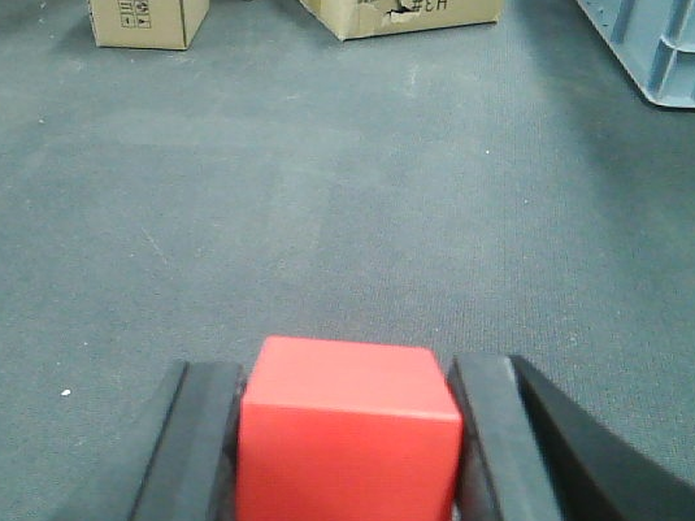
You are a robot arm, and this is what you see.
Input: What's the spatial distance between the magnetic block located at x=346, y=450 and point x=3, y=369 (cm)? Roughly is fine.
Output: about 37 cm
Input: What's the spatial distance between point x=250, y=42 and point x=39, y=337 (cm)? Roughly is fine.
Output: about 52 cm
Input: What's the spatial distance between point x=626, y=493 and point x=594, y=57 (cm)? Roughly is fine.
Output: about 82 cm
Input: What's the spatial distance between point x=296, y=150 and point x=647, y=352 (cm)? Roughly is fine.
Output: about 35 cm
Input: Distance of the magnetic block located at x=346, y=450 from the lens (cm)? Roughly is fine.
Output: about 9 cm
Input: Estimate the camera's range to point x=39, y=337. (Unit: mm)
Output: about 421 mm
